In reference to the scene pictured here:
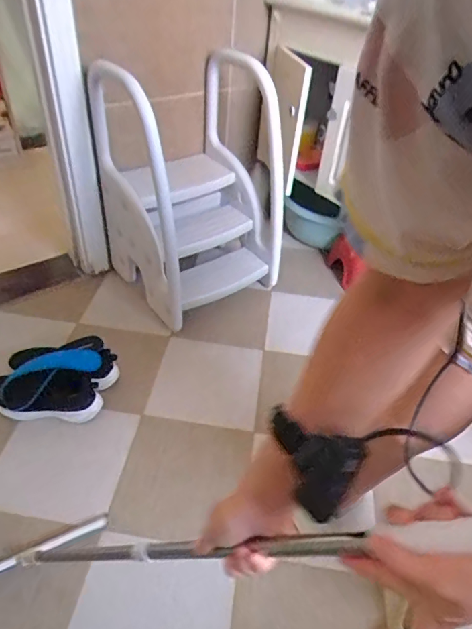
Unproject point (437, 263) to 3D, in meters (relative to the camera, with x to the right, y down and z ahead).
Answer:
(0.131, -0.033, 0.288)

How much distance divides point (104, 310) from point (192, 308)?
289mm

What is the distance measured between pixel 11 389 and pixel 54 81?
77.0 cm

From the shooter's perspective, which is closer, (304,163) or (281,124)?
(281,124)

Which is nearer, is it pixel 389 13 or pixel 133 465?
pixel 389 13

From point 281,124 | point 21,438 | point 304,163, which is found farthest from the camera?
point 304,163

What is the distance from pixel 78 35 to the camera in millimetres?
1121

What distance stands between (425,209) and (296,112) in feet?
3.77

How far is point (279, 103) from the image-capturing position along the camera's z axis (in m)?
1.24

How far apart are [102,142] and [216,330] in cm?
66.8

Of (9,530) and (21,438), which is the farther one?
(21,438)

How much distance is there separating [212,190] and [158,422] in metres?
0.79

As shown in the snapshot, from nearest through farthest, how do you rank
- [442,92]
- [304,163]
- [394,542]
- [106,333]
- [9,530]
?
1. [442,92]
2. [394,542]
3. [9,530]
4. [106,333]
5. [304,163]

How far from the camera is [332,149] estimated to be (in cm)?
138.1

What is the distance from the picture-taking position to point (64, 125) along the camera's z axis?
1.25 m

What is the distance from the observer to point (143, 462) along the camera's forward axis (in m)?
1.04

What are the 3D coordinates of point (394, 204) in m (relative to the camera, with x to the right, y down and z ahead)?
(0.097, -0.067, 0.271)

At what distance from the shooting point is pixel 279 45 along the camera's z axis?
1.40 meters

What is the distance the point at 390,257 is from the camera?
0.957 ft

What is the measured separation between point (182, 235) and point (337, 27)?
0.85m

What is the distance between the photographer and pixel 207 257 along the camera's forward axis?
5.171 feet

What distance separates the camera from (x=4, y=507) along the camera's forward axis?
960 millimetres

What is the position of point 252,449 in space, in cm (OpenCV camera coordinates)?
(4.2, 34.2, 112.2)
